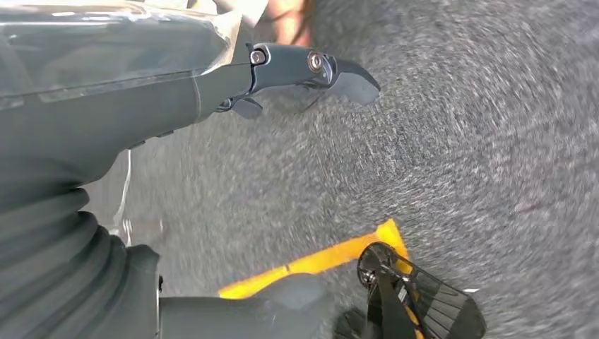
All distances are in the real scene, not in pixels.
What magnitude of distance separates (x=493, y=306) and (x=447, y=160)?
0.249 m

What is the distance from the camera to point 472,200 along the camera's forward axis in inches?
20.39

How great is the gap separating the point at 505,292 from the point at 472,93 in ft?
1.088

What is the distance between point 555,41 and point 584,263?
1.090ft

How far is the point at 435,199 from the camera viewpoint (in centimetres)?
55.3

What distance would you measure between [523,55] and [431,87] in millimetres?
143

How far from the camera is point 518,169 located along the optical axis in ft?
1.585

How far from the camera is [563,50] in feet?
1.506

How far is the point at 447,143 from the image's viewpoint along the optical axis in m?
0.548

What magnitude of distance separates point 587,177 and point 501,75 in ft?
0.648

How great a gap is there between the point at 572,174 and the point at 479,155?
0.123 m

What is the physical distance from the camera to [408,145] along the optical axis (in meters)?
0.588

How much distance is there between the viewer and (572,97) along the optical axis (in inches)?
17.68

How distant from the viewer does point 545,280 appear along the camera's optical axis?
1.485 feet

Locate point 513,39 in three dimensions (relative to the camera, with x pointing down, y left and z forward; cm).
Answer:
(-21.9, -35.2, 49.8)

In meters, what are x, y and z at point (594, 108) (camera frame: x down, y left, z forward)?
(-0.091, -0.423, 0.434)

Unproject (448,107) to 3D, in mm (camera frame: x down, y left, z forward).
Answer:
(-116, -269, 551)

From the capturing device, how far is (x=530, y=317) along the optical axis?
1.511 ft
